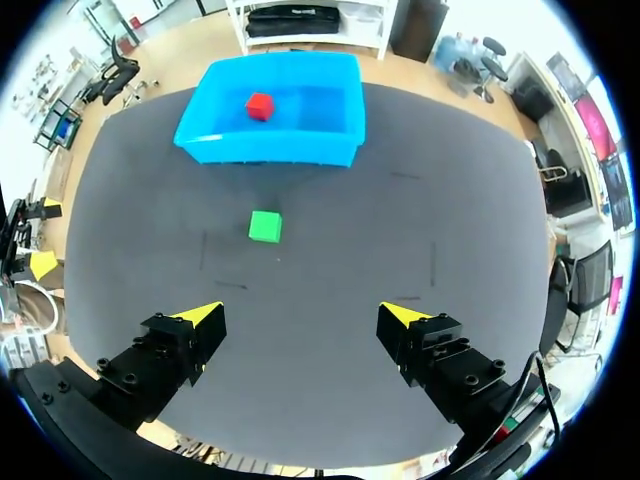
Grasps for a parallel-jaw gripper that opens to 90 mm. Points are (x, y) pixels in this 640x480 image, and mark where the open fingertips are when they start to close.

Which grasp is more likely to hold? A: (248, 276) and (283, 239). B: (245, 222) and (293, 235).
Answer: B

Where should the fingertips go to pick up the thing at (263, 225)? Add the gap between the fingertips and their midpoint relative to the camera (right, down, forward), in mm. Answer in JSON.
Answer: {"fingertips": [[248, 225], [290, 231]], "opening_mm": 53, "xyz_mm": [-47, -5, 248]}

